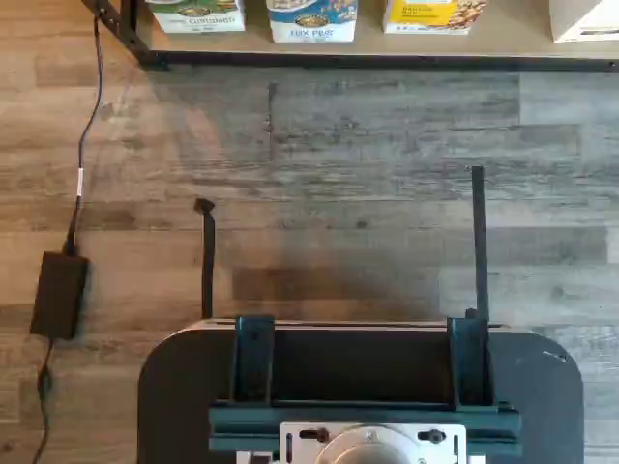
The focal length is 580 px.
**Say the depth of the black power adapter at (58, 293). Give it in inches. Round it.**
Roughly 39 in.

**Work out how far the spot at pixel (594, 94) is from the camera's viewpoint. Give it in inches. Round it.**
Roughly 39 in.

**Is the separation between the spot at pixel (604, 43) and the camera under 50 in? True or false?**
True.

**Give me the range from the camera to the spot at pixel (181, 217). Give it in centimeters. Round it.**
Roughly 100 cm.

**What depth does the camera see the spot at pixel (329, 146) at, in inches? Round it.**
Roughly 39 in.

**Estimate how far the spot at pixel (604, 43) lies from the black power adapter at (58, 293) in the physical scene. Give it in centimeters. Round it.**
Roughly 97 cm.

